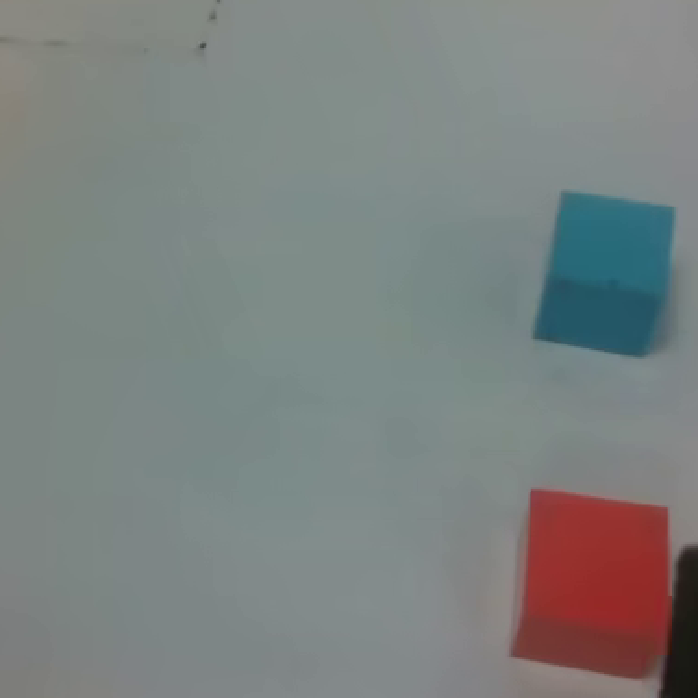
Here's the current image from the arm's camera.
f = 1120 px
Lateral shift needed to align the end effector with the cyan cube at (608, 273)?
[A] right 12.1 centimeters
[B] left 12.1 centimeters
[A]

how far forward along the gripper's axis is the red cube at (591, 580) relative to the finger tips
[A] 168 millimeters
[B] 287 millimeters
[A]

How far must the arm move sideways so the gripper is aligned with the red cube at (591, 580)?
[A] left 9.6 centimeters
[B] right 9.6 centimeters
[B]

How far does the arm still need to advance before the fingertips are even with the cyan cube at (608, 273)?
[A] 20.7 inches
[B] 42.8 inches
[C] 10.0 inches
[C]

